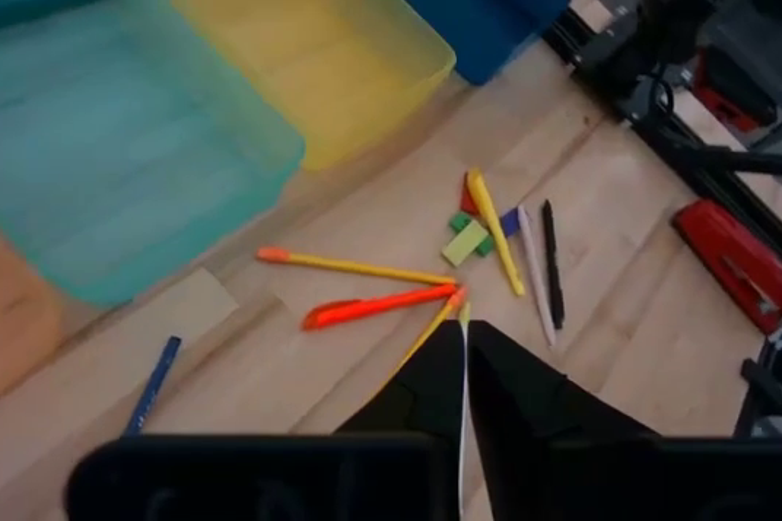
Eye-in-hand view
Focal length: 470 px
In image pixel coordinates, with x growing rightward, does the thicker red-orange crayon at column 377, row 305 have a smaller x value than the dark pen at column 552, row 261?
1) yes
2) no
1
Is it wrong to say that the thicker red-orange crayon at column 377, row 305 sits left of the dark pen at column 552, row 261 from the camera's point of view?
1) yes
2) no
2
